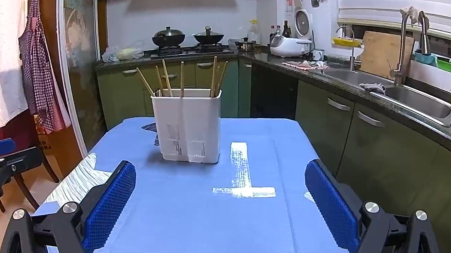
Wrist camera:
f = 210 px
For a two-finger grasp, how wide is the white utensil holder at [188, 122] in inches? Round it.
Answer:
5
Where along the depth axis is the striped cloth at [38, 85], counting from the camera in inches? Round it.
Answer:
36
